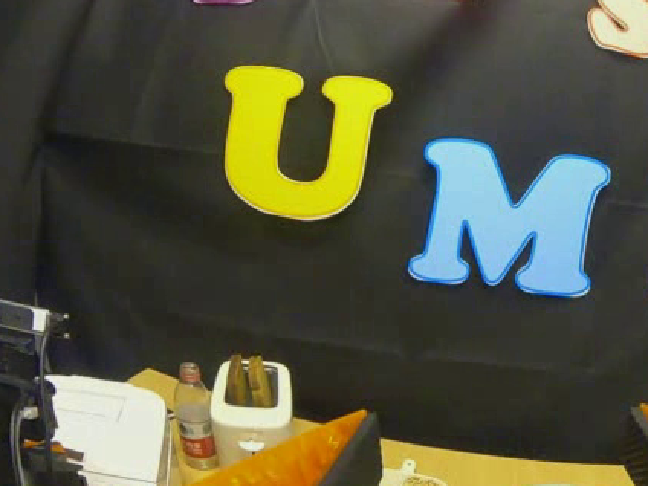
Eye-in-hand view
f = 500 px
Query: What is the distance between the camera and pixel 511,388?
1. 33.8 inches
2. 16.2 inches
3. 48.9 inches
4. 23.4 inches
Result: 1. 33.8 inches
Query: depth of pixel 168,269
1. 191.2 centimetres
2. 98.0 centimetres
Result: 2. 98.0 centimetres
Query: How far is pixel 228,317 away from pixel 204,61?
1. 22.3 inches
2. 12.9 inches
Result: 1. 22.3 inches
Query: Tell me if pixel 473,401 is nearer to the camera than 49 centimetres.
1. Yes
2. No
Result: 2. No
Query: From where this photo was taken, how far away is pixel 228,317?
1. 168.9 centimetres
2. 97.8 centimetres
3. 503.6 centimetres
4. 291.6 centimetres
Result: 2. 97.8 centimetres
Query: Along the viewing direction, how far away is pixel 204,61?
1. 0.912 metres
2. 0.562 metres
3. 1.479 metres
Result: 1. 0.912 metres
